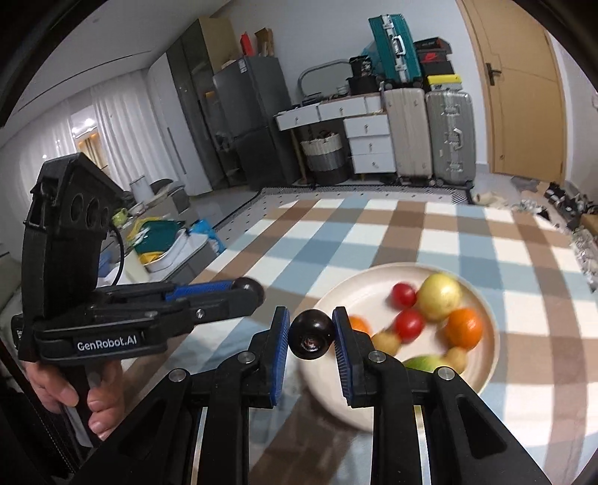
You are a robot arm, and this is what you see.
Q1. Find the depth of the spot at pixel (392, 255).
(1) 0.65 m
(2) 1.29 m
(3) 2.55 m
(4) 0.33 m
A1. (4)

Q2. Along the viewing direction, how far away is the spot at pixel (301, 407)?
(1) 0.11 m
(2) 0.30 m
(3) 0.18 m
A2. (3)

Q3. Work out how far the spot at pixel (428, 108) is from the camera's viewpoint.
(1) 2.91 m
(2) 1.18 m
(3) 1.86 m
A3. (2)

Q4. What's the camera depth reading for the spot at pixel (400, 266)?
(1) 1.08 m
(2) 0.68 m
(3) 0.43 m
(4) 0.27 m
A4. (4)

